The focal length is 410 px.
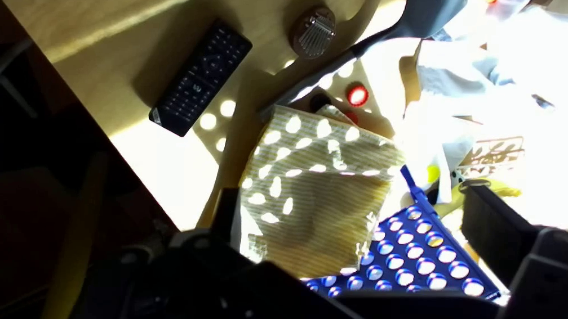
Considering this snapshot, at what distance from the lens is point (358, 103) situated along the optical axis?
1.994 ft

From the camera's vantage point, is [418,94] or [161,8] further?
[418,94]

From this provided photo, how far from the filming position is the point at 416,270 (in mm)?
575

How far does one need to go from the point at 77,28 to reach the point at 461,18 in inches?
19.18

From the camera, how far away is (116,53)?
0.509m

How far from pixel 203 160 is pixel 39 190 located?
43.55 inches

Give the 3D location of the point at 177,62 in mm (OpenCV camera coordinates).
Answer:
(-139, -127, 534)

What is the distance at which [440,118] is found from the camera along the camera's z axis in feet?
2.104

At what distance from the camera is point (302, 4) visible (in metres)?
0.529

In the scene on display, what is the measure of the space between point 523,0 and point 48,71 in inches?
47.33

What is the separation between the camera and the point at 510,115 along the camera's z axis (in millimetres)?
686

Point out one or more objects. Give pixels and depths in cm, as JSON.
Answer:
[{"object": "dark spatula", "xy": [429, 1], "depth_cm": 50.6}, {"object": "striped cloth", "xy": [308, 198], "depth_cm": 65.9}, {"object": "black remote", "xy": [200, 77], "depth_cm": 51.5}]

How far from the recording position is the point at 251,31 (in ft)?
1.751

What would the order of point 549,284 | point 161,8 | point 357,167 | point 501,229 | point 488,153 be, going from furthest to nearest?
point 488,153 > point 357,167 > point 161,8 > point 501,229 > point 549,284

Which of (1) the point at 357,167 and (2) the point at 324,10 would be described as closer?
(2) the point at 324,10

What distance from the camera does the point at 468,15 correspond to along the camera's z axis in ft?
1.807

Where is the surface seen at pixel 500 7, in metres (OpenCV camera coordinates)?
(0.289, -0.205, 0.554)

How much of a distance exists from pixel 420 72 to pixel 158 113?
0.362 metres
